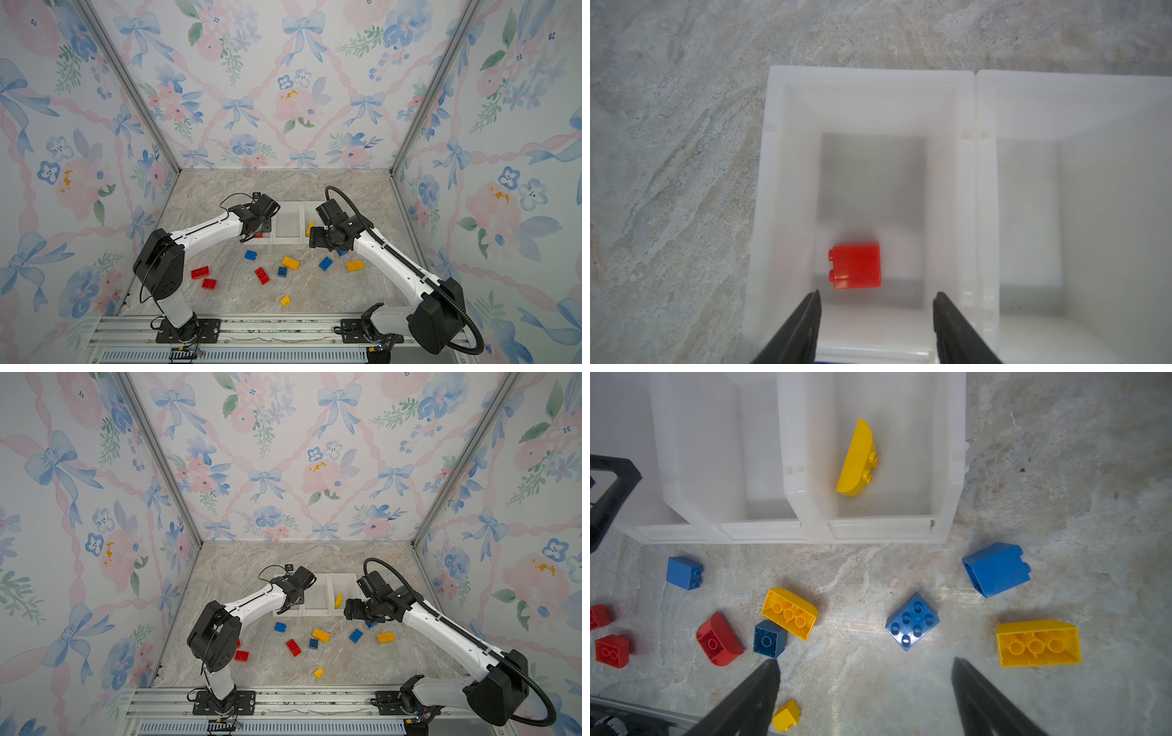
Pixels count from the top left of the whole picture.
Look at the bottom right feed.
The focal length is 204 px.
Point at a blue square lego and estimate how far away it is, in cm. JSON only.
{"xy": [913, 621], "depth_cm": 21.1}
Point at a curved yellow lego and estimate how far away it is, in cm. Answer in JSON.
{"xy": [857, 460], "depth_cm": 18.8}
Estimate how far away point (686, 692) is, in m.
0.308
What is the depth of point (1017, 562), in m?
0.175
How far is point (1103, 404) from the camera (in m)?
0.177
